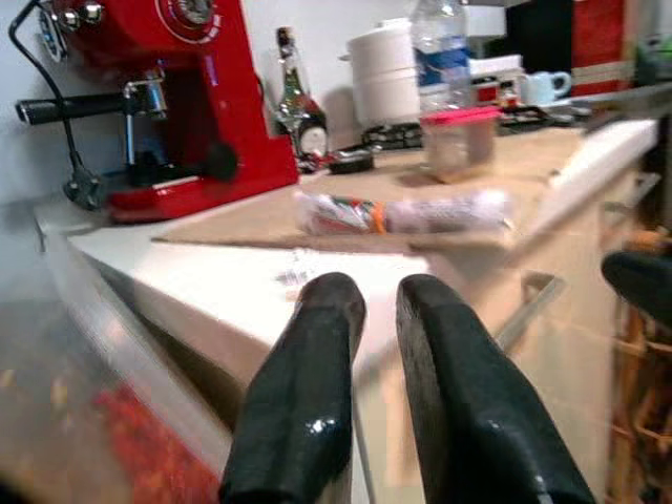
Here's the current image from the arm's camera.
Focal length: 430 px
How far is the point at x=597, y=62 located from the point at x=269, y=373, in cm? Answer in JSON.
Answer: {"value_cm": 119.3}
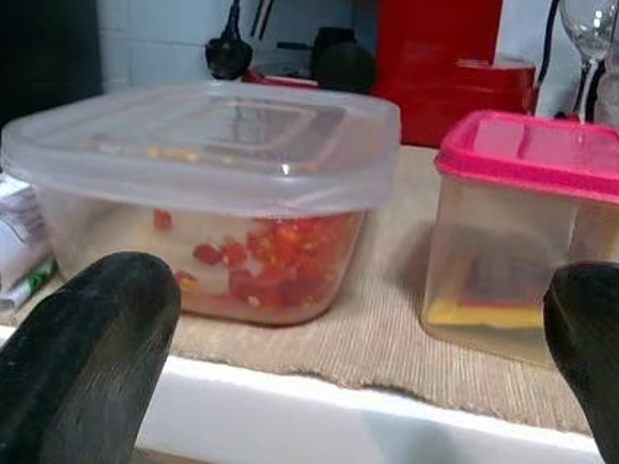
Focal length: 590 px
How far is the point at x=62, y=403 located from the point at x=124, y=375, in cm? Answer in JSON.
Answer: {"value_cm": 1.7}
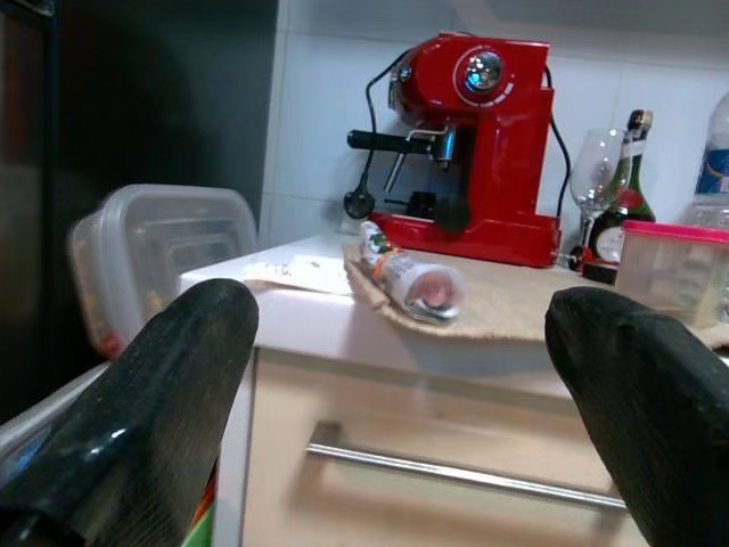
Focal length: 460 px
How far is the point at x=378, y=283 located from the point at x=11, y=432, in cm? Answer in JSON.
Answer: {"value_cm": 22.0}
